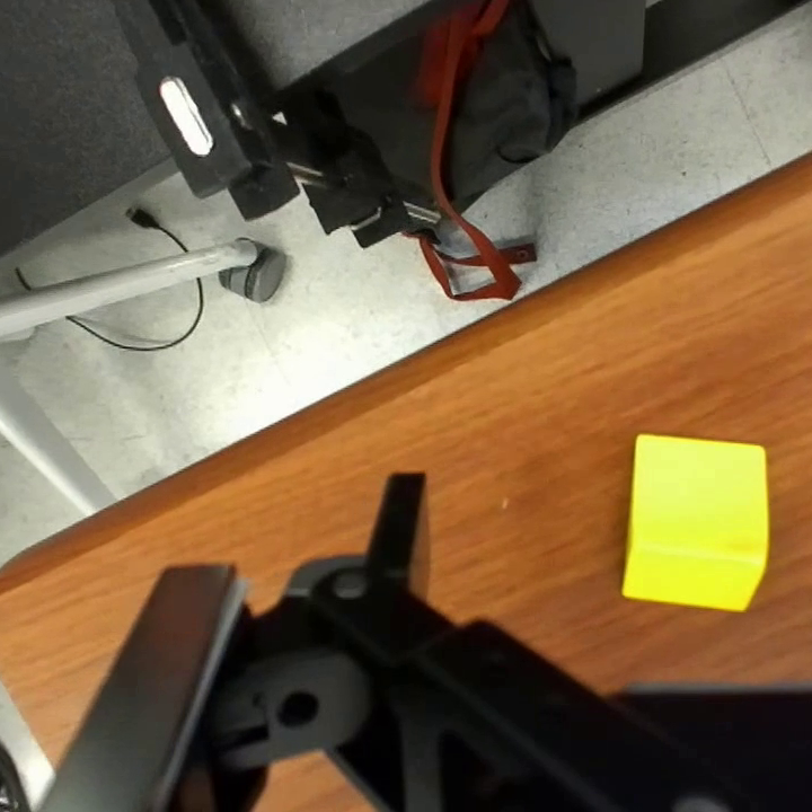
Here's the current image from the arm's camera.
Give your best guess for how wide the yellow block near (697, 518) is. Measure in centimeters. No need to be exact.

3

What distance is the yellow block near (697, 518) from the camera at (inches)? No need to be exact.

7

